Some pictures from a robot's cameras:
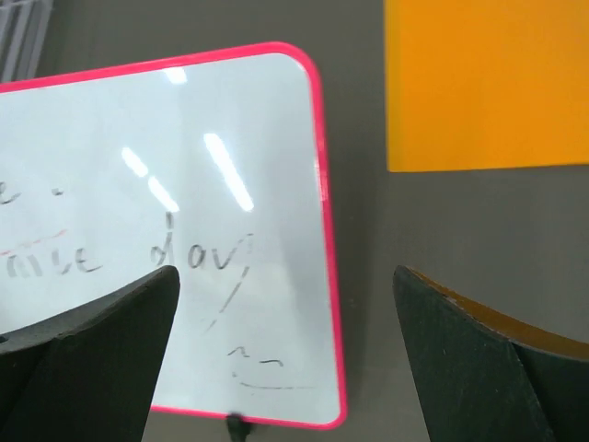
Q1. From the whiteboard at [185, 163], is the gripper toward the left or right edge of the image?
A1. Right

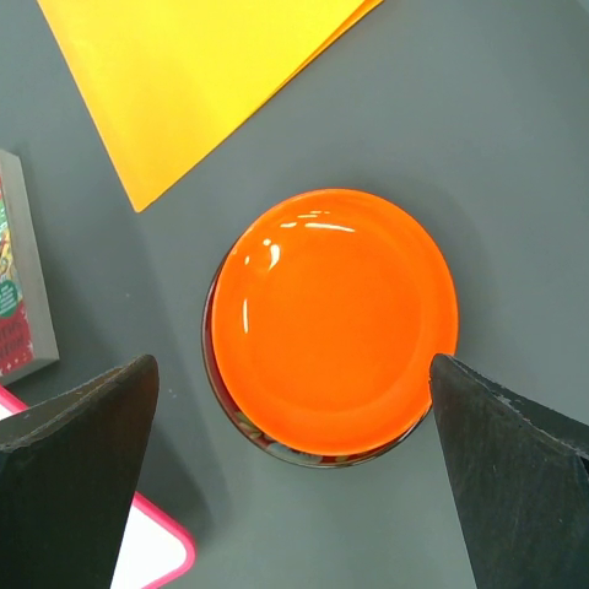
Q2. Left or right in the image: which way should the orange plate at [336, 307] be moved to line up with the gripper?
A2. Left

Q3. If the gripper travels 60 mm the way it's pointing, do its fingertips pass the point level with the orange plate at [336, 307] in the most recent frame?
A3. Nope

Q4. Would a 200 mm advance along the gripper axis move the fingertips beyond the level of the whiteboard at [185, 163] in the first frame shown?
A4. Yep

